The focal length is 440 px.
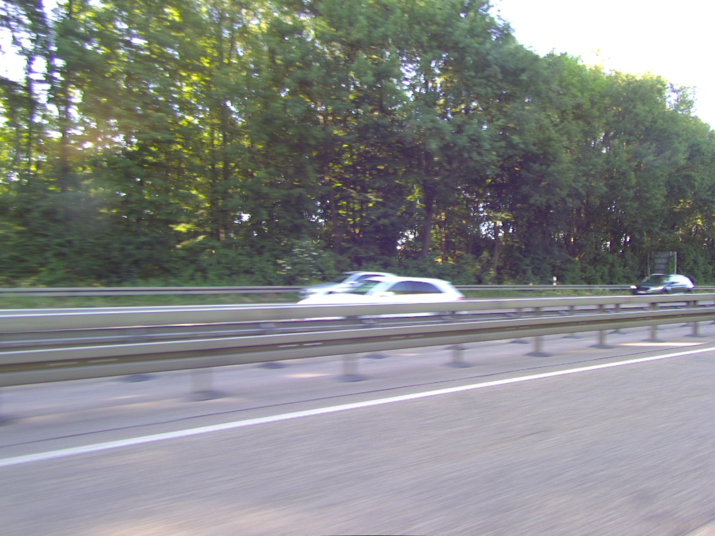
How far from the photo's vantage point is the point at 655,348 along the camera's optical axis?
820 cm

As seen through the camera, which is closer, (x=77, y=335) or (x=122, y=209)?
(x=77, y=335)

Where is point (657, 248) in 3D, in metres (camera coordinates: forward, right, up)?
(41.44, 29.14, 1.88)

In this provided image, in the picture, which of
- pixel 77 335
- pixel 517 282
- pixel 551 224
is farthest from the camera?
pixel 551 224

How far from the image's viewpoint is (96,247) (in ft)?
66.5

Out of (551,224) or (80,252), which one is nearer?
(80,252)

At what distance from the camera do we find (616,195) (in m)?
33.8

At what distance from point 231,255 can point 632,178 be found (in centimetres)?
2930

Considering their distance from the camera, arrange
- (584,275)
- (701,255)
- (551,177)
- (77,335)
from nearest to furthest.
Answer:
(77,335) → (551,177) → (584,275) → (701,255)

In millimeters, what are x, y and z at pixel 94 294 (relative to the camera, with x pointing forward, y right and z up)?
(18292, -10575, -1015)

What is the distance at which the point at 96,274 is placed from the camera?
21.1m

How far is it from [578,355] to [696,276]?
4712 cm

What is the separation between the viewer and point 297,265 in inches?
953

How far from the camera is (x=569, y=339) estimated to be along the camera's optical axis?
983cm

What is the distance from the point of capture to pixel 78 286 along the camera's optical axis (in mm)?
17531

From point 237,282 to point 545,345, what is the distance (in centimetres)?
1617

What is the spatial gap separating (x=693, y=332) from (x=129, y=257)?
845 inches

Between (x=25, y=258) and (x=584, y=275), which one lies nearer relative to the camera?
(x=25, y=258)

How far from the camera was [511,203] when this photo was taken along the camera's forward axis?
30.4m

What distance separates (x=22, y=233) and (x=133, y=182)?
4.80 metres

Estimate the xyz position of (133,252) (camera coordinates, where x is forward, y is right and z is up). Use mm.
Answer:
(20674, -10226, 675)

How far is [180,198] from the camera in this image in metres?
21.7

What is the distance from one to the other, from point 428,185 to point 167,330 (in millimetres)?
24842
